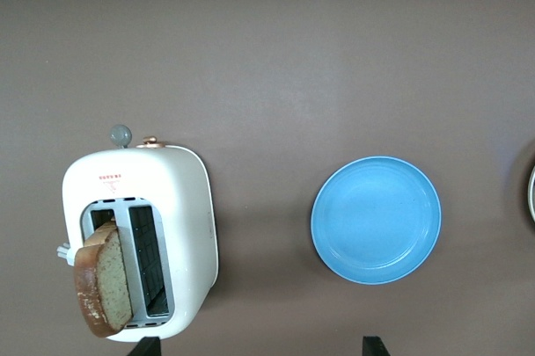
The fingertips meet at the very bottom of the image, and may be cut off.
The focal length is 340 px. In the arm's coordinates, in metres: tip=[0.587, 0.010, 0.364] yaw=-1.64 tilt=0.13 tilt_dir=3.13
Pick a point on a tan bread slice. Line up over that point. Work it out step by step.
Tan bread slice: at (100, 280)
Spot straight below the gripper: (275, 203)
Error right in the picture ≈ -0.164 m
Error up in the picture ≈ -0.031 m
Picture right, in the arm's axes = (cos(yaw), sin(yaw)) = (cos(-1.64), sin(-1.64)) = (-0.069, -0.998)
Picture up, in the arm's axes = (-sin(yaw), cos(yaw)) = (0.998, -0.069)
Move = error right · picture right + error up · picture up = -0.164 · (-0.069, -0.998) + (-0.031) · (0.998, -0.069) = (-0.020, 0.166) m
Target = tip + move = (0.587, 0.010) + (-0.020, 0.166) = (0.567, 0.176) m
Distance to move = √((-0.020)² + 0.166²) = 0.167 m
Already lined up (within 0.02 m)? 0.167 ≥ 0.02, so no
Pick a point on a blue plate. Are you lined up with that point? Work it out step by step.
Blue plate: at (376, 219)
Spot straight below the gripper: (275, 203)
Error right in the picture ≈ 0.156 m
Error up in the picture ≈ -0.028 m
Picture right, in the arm's axes = (cos(yaw), sin(yaw)) = (cos(-1.64), sin(-1.64)) = (-0.069, -0.998)
Picture up, in the arm's axes = (-sin(yaw), cos(yaw)) = (0.998, -0.069)
Move = error right · picture right + error up · picture up = 0.156 · (-0.069, -0.998) + (-0.028) · (0.998, -0.069) = (-0.039, -0.154) m
Target = tip + move = (0.587, 0.010) + (-0.039, -0.154) = (0.548, -0.144) m
Distance to move = √((-0.039)² + (-0.154)²) = 0.159 m
Lined up (within 0.02 m)? 0.159 ≥ 0.02, so no
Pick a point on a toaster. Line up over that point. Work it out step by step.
Toaster: at (151, 188)
Spot straight below the gripper: (275, 203)
Error right in the picture ≈ -0.127 m
Error up in the picture ≈ 0.049 m
Picture right, in the arm's axes = (cos(yaw), sin(yaw)) = (cos(-1.64), sin(-1.64)) = (-0.069, -0.998)
Picture up, in the arm's axes = (-sin(yaw), cos(yaw)) = (0.998, -0.069)
Move = error right · picture right + error up · picture up = -0.127 · (-0.069, -0.998) + 0.049 · (0.998, -0.069) = (0.058, 0.123) m
Target = tip + move = (0.587, 0.010) + (0.058, 0.123) = (0.645, 0.133) m
Distance to move = √(0.058² + 0.123²) = 0.136 m
Already lined up (within 0.02 m)? 0.136 ≥ 0.02, so no
